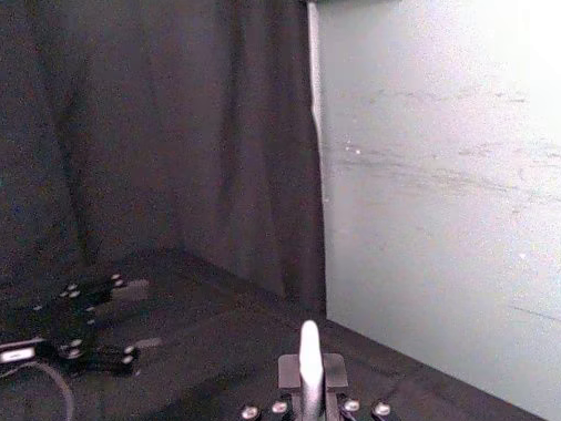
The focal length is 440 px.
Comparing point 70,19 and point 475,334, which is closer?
point 70,19

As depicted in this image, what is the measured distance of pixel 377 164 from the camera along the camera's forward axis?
0.841m

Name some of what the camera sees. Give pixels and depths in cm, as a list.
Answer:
- spoon [309, 359]: 14.8 cm

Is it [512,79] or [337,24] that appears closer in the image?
[512,79]

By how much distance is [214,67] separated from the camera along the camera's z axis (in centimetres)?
84.2

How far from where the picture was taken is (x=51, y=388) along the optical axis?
0.481 m

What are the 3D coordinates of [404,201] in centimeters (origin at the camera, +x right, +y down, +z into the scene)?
(23.1, -1.8, 81.6)

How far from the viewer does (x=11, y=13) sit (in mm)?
665

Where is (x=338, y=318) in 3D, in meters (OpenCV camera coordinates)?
(0.135, 0.250, 1.014)

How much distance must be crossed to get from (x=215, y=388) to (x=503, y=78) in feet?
1.913

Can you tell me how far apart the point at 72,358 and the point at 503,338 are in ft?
2.198

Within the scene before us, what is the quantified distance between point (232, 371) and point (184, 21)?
24.62 inches

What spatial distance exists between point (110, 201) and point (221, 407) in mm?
526

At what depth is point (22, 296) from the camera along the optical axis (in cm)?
72.7

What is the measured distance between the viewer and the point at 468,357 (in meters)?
0.789

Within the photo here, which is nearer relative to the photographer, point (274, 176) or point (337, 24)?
point (337, 24)

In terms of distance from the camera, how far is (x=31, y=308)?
0.390m

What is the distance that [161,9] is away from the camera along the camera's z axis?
0.778 m
